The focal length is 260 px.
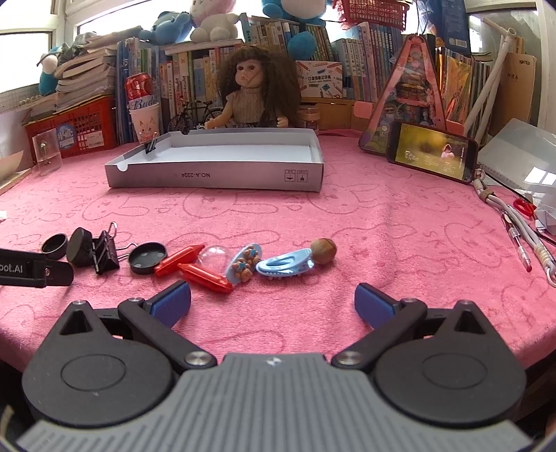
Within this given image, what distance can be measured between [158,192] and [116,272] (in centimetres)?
15.5

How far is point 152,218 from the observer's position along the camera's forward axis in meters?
0.250

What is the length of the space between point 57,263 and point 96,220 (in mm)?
118

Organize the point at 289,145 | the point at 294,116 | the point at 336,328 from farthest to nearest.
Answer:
the point at 294,116
the point at 289,145
the point at 336,328

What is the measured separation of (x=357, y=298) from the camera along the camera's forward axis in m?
0.139

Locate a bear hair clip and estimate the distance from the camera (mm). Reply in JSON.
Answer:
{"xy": [245, 265], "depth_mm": 176}

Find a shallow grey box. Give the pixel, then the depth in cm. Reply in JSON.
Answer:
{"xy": [215, 179], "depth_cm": 30.5}

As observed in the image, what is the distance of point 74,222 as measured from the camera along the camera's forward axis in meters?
0.241

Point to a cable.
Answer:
(526, 229)

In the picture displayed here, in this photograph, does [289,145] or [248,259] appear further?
[289,145]

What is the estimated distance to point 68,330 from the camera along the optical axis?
2.40 inches

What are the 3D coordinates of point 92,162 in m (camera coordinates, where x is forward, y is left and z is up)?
(0.477, 0.419, 0.136)

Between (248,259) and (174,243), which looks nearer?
(248,259)

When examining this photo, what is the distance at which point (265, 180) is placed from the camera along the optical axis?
302 millimetres

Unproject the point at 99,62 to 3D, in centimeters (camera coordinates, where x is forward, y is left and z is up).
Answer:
(46.3, 46.1, 41.8)

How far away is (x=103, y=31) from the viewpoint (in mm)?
597

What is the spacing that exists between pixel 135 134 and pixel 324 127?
505 millimetres

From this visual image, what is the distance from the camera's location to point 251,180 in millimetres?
303

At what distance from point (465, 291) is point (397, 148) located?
1.068ft

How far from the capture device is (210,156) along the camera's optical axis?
0.436 metres

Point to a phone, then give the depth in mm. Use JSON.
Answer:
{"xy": [430, 156], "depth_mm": 381}

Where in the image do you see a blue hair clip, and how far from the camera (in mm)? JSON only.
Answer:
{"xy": [284, 265], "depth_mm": 175}
